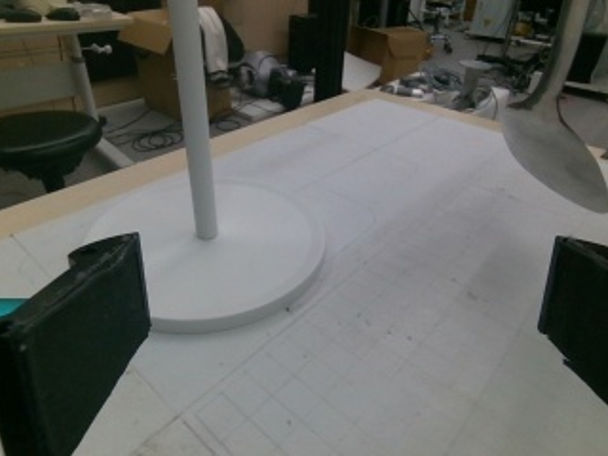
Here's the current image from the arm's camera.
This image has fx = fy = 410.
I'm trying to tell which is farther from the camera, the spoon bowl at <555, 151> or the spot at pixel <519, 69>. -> the spot at pixel <519, 69>
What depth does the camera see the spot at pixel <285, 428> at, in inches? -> about 9 inches
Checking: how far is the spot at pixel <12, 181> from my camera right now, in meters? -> about 1.73 meters
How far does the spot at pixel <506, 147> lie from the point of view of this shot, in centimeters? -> about 58 centimeters
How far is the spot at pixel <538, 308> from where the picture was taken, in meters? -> about 0.32 meters
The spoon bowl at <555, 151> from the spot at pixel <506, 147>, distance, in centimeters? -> about 32 centimeters
